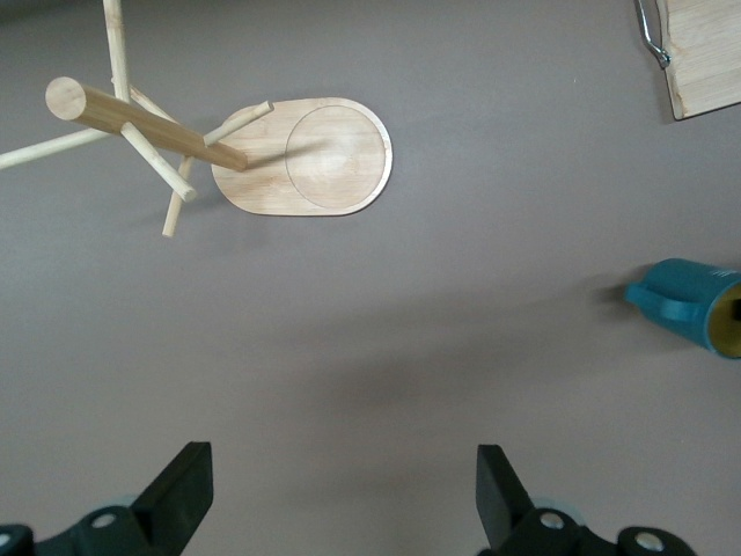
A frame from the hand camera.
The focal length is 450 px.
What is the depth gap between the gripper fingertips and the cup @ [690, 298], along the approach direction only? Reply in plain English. 27.5 centimetres or so.
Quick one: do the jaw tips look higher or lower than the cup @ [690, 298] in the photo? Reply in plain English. The jaw tips are lower in the photo.
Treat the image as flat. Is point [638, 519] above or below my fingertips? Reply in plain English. Point [638, 519] appears below the fingertips in the image.
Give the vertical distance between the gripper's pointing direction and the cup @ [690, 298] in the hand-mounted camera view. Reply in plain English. About 2.3 centimetres up.
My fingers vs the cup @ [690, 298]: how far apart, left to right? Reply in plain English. About 32.0 centimetres right.
